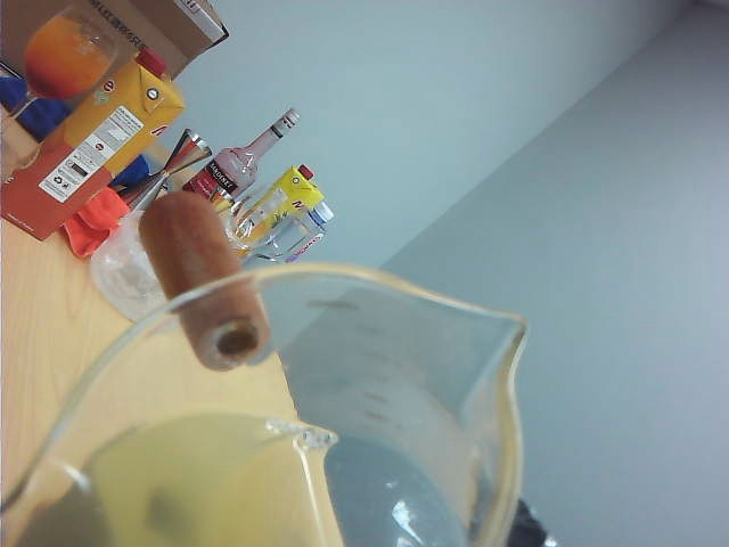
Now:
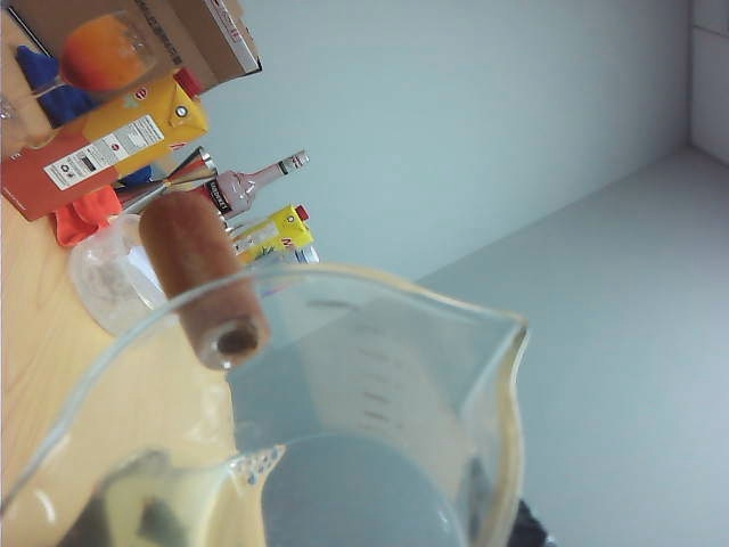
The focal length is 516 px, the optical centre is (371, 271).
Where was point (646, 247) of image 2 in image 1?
[669, 124]
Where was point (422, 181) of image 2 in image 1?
[422, 113]
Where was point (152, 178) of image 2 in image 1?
[150, 172]
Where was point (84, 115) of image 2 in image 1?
[62, 123]
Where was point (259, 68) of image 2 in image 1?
[225, 34]
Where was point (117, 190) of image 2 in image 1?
[121, 193]
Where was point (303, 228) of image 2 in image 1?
[311, 187]
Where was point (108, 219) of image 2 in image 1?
[118, 221]
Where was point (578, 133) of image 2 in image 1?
[573, 21]
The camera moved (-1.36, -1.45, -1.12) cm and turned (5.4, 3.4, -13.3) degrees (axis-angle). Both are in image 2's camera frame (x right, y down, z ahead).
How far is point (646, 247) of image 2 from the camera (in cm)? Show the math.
In image 1: (669, 124)
Lens distortion: small
Without the rotation = (669, 124) rotated by (-5.4, -3.4, 13.3) degrees = (644, 244)
Parallax in y = 244 − 247 = -3 px, too small to triangulate
Depth ≈ 211.8 cm
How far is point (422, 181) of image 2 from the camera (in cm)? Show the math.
In image 1: (422, 113)
Lens distortion: small
Without the rotation = (422, 113) rotated by (-5.4, -3.4, 13.3) degrees = (419, 177)
Parallax in y = 177 − 181 = -4 px, too small to triangulate
Depth ≈ 212.9 cm
